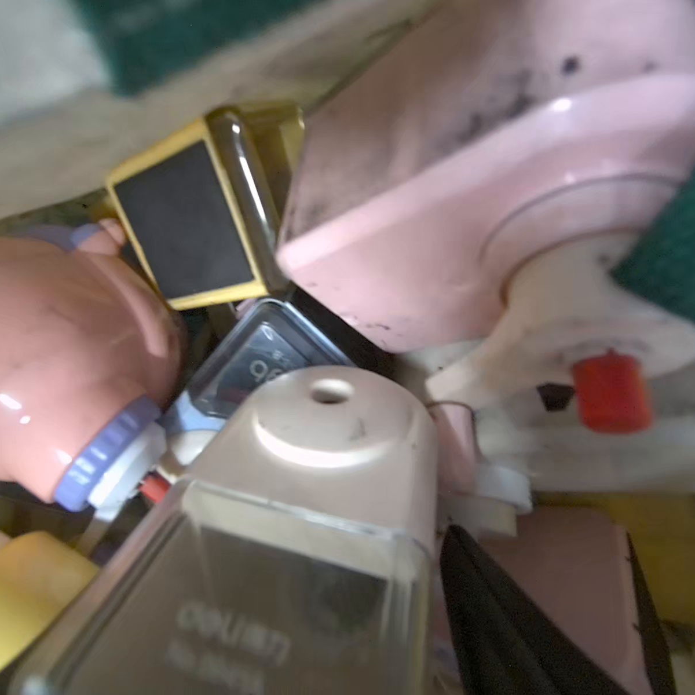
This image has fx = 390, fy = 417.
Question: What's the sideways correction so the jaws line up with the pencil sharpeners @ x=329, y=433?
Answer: right by 0.2 in

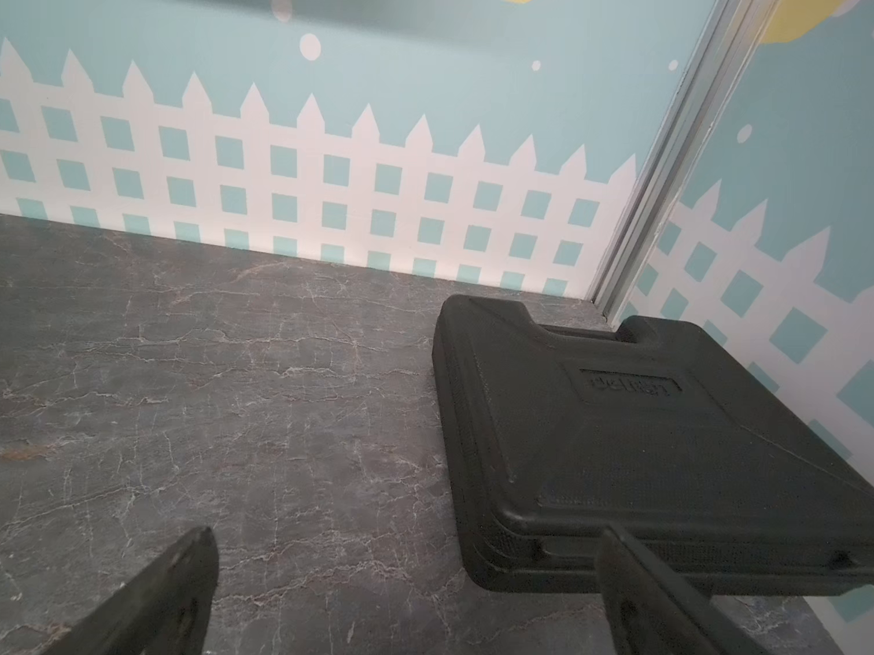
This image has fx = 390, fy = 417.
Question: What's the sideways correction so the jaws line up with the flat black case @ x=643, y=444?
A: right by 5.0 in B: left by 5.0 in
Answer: A

